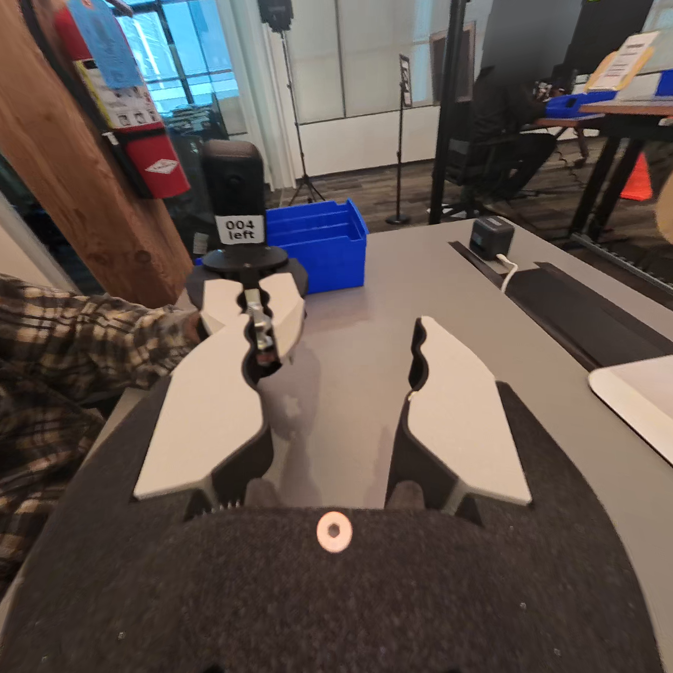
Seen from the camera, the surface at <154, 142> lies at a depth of sixty centimetres.
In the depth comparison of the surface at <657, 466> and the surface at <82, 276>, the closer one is the surface at <657, 466>.
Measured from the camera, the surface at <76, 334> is thirty-seven centimetres away.
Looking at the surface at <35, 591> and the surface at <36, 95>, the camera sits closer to the surface at <35, 591>.
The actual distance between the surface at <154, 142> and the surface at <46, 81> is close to sixteen centimetres.
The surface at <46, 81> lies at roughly forty-nine centimetres from the camera.
